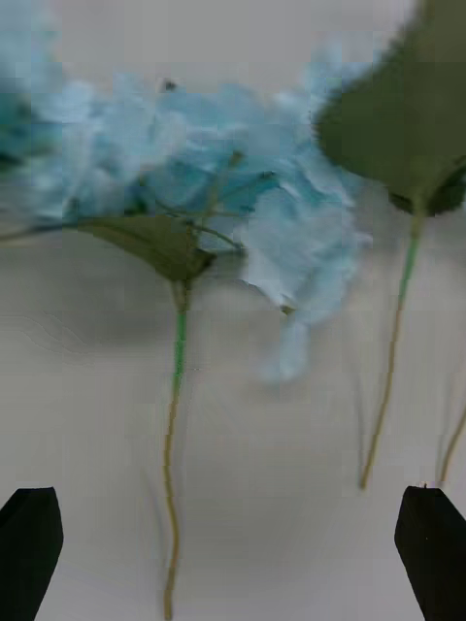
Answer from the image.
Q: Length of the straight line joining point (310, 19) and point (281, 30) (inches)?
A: 0.9 in.
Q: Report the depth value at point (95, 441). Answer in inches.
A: 8.8 in.
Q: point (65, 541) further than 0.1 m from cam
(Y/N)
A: Y.
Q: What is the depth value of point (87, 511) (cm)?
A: 22.5 cm.
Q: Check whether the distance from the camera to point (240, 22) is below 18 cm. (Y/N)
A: N.
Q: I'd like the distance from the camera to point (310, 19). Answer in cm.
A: 24.1 cm.
